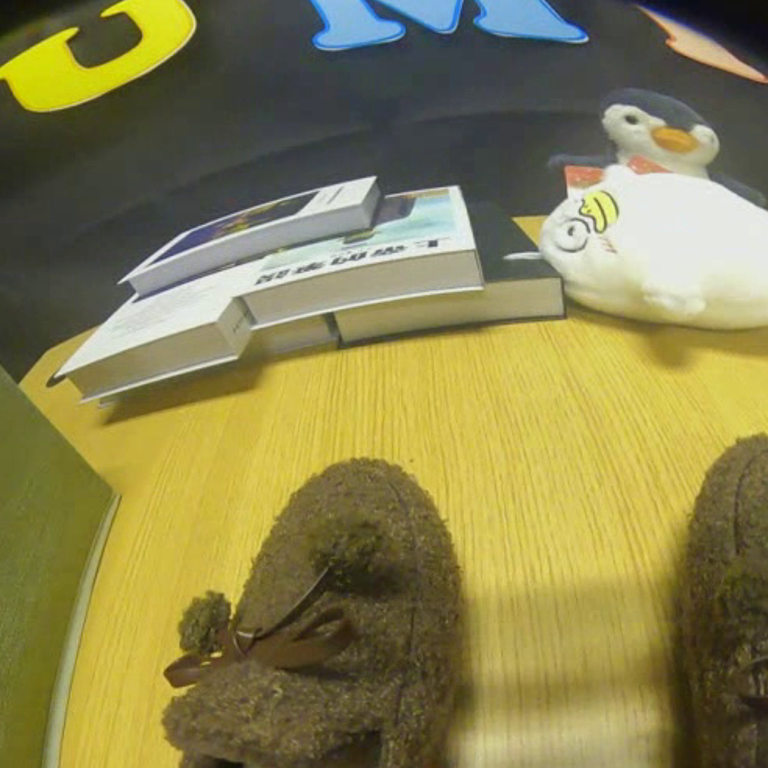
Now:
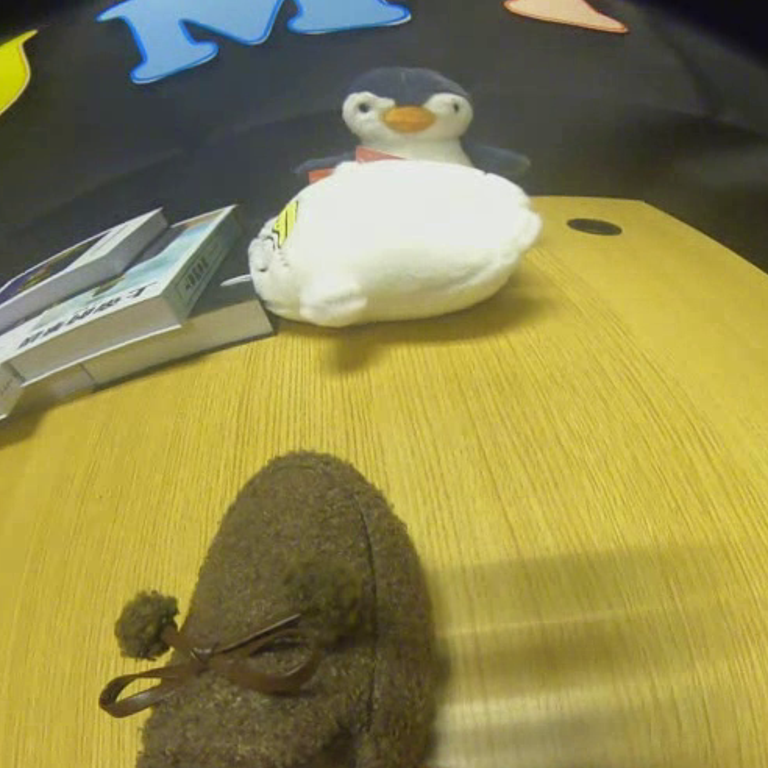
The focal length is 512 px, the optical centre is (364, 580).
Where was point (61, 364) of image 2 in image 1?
[311, 310]
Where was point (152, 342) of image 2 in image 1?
[432, 301]
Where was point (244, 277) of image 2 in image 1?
[531, 254]
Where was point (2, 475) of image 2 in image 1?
[214, 431]
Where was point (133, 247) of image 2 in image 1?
[369, 206]
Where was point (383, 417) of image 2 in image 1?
[731, 416]
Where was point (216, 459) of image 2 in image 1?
[567, 435]
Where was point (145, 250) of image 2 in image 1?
[379, 212]
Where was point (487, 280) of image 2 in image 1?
out of view
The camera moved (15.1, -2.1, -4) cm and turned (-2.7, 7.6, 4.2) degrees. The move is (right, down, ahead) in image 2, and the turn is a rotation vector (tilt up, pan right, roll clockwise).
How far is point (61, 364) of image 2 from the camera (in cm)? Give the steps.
Same point in image 1: (311, 310)
Lens distortion: too large to triangulate
Estimated depth ≈ 31.9 cm
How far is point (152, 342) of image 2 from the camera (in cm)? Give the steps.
Same point in image 1: (432, 301)
Lens distortion: too large to triangulate
Estimated depth ≈ 31.6 cm
